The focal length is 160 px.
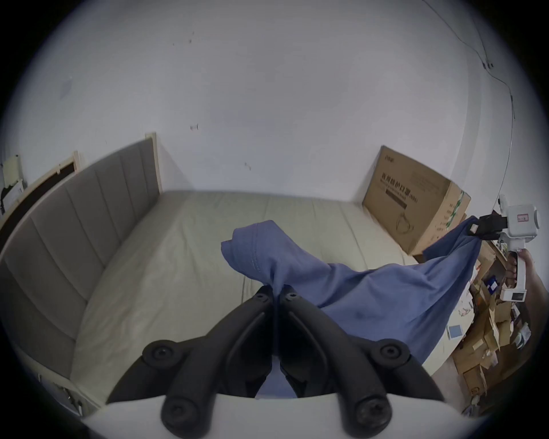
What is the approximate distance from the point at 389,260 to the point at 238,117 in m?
1.101

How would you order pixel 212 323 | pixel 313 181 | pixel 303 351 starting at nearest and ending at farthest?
1. pixel 303 351
2. pixel 212 323
3. pixel 313 181

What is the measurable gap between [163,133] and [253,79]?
23.66 inches

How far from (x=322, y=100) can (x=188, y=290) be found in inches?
43.84

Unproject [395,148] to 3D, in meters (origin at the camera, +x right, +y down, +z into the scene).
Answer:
(0.934, -0.561, 0.955)

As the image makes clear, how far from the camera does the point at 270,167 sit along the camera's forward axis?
0.968 m

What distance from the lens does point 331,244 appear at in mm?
718

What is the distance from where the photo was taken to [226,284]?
47.6 cm

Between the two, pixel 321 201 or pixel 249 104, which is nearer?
pixel 249 104

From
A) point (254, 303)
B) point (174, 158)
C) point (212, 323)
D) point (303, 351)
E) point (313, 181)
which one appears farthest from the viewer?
point (313, 181)

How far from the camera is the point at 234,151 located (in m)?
0.877

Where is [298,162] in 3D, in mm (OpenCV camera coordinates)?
(152, -363, 970)

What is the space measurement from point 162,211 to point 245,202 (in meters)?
0.468

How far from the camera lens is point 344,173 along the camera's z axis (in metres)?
1.049

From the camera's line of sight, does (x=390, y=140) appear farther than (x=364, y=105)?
Yes

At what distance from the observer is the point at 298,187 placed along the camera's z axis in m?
1.072

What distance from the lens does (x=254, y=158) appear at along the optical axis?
92.0 cm

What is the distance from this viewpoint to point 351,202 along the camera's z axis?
117.0 centimetres

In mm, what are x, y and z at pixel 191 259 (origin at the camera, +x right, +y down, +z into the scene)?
(-300, 143, 526)

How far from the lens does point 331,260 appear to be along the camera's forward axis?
632 millimetres

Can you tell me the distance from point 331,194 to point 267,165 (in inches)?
20.31

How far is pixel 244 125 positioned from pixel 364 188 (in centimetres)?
98.0

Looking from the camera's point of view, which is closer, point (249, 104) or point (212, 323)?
point (212, 323)
